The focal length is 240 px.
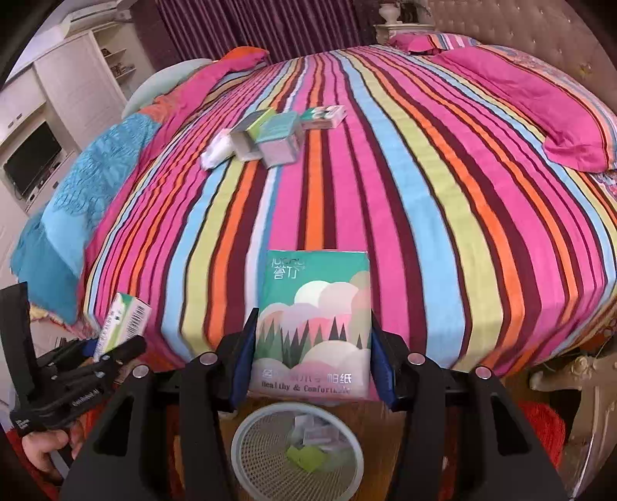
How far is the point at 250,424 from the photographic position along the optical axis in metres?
0.357

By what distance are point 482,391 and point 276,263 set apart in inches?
4.04

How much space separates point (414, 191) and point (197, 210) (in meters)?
0.280

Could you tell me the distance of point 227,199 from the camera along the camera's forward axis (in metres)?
0.297

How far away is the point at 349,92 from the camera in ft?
1.415

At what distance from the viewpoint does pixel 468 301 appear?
0.153 metres

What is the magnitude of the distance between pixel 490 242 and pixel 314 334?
6.98 inches

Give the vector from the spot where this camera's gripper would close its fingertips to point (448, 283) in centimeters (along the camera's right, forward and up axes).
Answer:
(10.6, 3.4, 1.3)

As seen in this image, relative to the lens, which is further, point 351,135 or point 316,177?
point 351,135

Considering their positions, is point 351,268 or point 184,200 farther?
point 184,200

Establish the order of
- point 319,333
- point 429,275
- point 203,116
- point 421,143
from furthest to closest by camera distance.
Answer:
point 203,116 → point 421,143 → point 429,275 → point 319,333

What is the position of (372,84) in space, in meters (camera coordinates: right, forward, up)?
(0.139, 0.438, 0.396)

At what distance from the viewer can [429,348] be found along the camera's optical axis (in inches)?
6.21

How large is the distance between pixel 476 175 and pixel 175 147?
2.272 feet

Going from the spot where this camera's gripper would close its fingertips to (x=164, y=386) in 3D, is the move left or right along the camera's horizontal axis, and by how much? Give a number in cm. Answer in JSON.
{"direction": "left", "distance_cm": 5.1}

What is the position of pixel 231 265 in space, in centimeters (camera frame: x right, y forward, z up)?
(-8.1, 22.7, -1.2)

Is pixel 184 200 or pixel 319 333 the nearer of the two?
pixel 319 333

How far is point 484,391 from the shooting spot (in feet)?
0.167

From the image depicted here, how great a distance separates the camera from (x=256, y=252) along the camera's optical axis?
0.744 feet

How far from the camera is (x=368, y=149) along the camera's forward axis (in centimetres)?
27.9

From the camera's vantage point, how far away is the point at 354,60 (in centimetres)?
67.8

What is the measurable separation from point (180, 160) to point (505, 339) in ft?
2.072

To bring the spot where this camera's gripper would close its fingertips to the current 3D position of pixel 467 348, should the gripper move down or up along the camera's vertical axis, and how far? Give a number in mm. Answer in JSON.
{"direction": "down", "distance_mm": 41}

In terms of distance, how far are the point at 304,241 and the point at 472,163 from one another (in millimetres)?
223

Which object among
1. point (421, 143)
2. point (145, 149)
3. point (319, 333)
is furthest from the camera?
point (145, 149)

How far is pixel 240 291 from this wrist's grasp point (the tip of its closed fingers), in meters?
0.106

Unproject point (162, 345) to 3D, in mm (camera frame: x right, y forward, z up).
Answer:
(-186, 235, -114)
